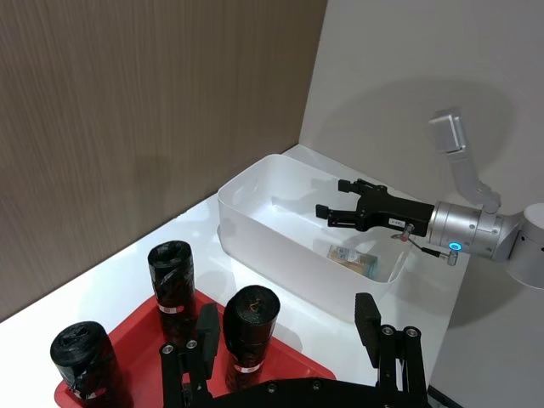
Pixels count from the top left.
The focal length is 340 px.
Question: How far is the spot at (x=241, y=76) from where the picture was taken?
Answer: approximately 615 millimeters

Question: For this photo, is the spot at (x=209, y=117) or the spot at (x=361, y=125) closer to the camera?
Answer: the spot at (x=209, y=117)

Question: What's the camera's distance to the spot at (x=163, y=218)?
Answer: approximately 622 millimeters

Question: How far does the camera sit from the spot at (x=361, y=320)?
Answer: approximately 170 millimeters

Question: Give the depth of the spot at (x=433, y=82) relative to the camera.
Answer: approximately 686 millimeters

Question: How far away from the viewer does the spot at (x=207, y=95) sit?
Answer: approximately 566 millimeters

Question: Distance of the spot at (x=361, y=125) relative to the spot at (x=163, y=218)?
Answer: approximately 510 millimeters

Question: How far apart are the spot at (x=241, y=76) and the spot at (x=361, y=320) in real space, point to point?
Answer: approximately 540 millimeters

